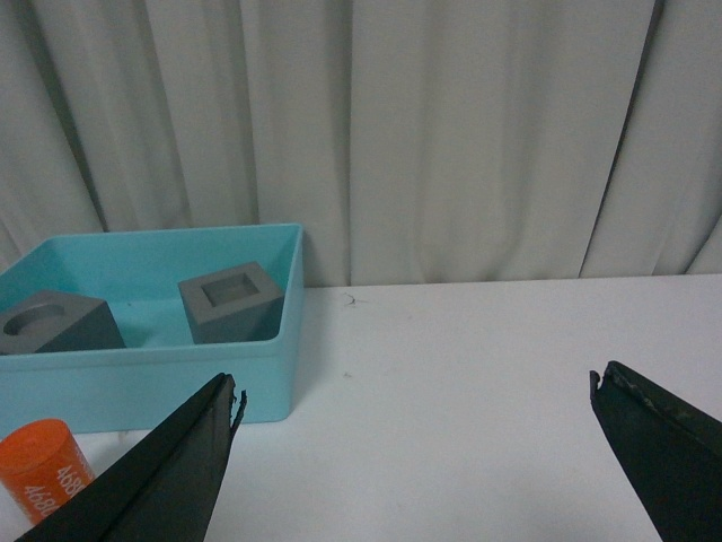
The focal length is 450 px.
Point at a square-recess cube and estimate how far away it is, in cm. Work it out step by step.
Location: (234, 305)
Opposite edges: (188, 320), (283, 294)
Size in pixels = sqrt((283 - 188)**2 + (320 - 294)**2) = 98 px
True size ~ 9.6 cm
Distance from the camera = focal length * true size / size in pixels = 450 * 9.6 / 98 = 44.1 cm
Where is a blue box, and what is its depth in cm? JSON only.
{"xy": [98, 390], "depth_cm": 38.9}
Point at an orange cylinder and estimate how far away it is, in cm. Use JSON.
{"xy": [46, 471], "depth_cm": 30.2}
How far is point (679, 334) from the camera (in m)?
0.528
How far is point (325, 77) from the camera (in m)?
0.480
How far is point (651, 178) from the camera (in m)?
0.540
